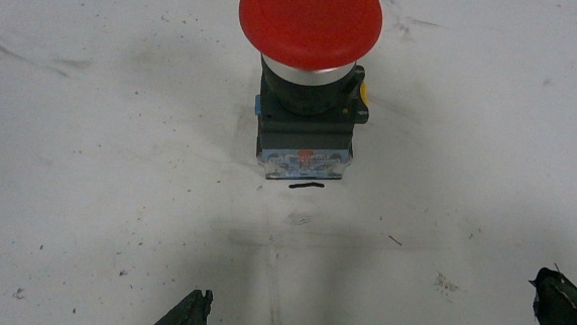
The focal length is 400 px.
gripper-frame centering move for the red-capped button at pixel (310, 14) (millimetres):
12 left / 60 up
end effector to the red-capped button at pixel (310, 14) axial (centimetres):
4.1
